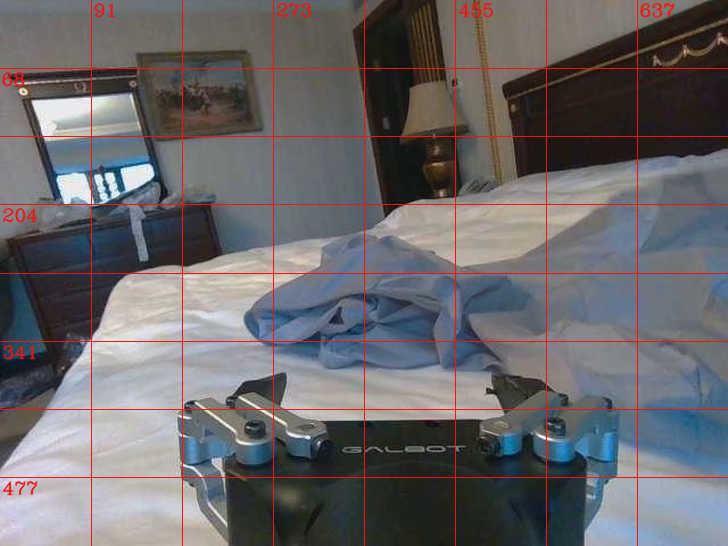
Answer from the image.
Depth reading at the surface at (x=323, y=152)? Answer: 3.91 meters
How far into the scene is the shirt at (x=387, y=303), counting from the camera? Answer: 0.44 meters
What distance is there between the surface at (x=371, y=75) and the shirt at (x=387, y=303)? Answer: 3.88 meters
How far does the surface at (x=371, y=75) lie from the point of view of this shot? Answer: 3.88 meters
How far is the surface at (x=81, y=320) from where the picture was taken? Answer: 2.81 meters
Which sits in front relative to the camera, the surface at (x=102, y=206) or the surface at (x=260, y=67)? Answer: the surface at (x=102, y=206)
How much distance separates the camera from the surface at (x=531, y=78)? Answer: 2.29 meters
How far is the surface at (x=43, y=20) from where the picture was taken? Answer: 2.94 meters
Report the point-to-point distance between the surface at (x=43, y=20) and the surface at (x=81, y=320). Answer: 2.01 meters
